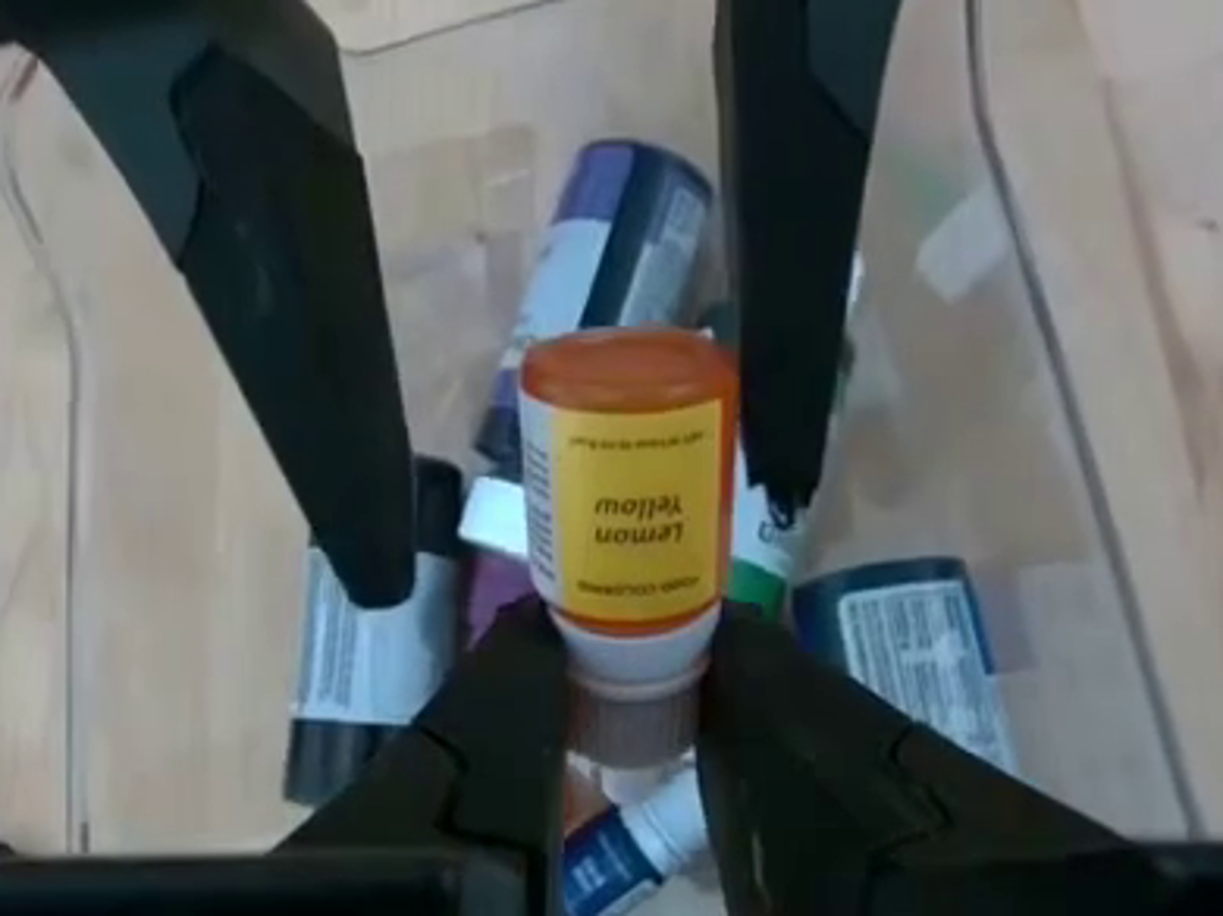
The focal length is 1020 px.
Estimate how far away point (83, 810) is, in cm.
25.5
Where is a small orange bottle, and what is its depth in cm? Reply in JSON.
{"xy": [628, 390], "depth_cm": 8.5}
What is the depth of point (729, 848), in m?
0.087
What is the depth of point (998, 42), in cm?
24.5
